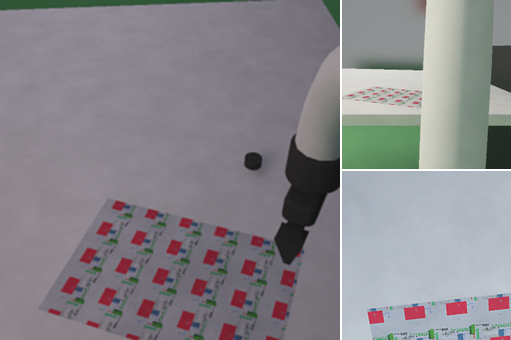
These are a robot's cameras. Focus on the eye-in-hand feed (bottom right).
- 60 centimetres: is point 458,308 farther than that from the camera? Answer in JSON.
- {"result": false}
